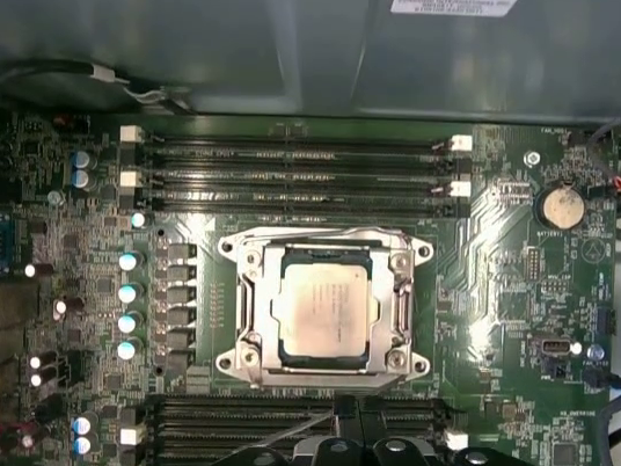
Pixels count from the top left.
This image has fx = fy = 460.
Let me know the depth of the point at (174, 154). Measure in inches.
approx. 8.6 in
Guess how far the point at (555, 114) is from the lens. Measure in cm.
approx. 20.9 cm
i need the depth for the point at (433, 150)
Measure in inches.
approx. 8.5 in
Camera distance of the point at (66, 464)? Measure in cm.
approx. 22.3 cm
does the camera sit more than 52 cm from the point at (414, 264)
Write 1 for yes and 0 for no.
0
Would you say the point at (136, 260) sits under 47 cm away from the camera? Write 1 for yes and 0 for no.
1
